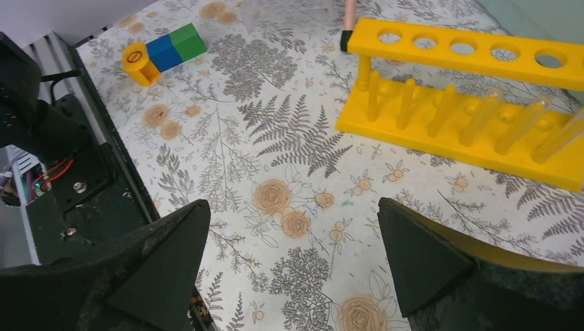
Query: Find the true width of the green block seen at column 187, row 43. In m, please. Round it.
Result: 0.04 m
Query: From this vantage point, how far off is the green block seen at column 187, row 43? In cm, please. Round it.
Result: 43 cm
